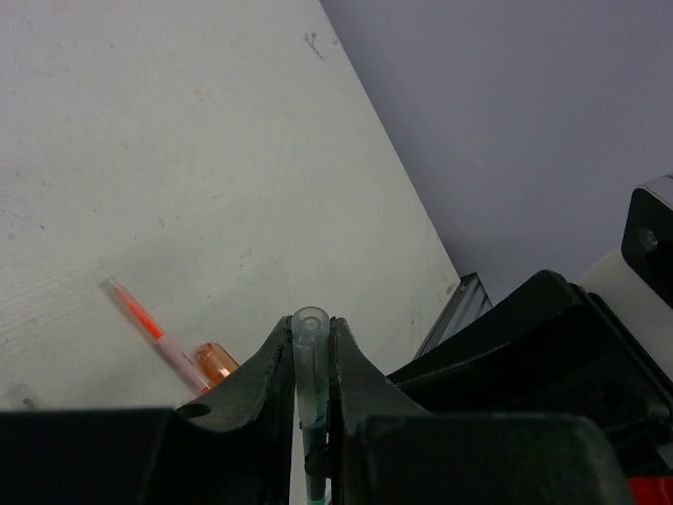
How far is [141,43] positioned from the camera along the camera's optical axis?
1.181 feet

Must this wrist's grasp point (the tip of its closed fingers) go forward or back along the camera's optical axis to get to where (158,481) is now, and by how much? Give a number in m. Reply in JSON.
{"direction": "back", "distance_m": 0.113}

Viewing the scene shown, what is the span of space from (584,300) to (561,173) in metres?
0.544

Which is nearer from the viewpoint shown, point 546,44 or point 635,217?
point 635,217

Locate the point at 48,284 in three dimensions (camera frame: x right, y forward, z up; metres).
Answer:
(-0.180, 0.248, -0.018)

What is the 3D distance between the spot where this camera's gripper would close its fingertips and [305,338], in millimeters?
18

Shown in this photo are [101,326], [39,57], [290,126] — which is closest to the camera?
[101,326]

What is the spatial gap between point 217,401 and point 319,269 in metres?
0.363

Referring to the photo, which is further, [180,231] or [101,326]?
[180,231]

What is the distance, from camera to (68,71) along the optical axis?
0.302 metres

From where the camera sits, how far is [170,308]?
0.991ft

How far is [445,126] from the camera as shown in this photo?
2.245ft

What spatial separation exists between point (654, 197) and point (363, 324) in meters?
0.356

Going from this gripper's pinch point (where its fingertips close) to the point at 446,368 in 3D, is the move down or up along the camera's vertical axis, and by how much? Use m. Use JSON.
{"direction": "down", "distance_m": 0.022}

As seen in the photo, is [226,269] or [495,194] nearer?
[226,269]

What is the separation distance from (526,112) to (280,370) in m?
0.651

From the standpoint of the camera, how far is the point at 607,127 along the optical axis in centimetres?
58.0

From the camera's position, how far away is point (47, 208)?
26.1 centimetres

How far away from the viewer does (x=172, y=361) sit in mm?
286

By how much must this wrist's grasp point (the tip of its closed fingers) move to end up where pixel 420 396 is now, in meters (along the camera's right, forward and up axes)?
(0.040, 0.020, -0.033)

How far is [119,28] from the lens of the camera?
348 millimetres

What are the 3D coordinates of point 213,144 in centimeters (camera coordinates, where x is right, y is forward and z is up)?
(-12.2, 38.6, 10.5)

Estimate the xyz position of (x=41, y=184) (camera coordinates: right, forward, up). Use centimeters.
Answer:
(-19.5, 26.3, 4.6)

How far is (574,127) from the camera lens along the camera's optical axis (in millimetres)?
599

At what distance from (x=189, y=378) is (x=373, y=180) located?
0.394m

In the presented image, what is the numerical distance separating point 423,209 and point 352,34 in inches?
12.88

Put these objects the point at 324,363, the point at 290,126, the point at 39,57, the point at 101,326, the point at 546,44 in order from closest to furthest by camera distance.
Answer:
1. the point at 324,363
2. the point at 101,326
3. the point at 39,57
4. the point at 290,126
5. the point at 546,44
